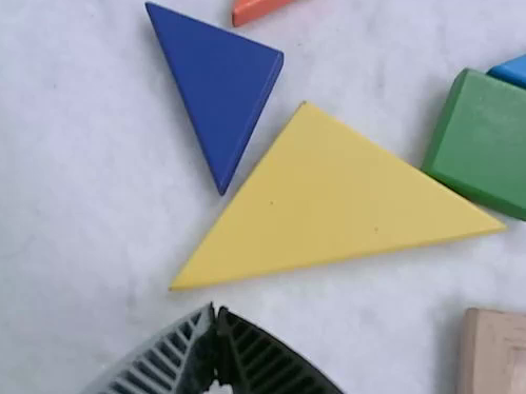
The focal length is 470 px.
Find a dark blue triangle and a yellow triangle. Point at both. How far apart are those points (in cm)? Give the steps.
Dark blue triangle: pixel (217, 78), depth: about 13.8 cm
Yellow triangle: pixel (333, 202), depth: about 13.3 cm
Offset in the image plane: about 4.9 cm
Depth offset = 13.8 - 13.3 = 0.5 cm
Straight-line distance = sqrt(offset in the image plane^2 + depth offset^2) = sqrt(4.9^2 + 0.5^2) = 4.9 cm
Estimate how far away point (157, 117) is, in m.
0.147
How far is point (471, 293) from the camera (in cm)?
13.3
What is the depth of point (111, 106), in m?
0.149
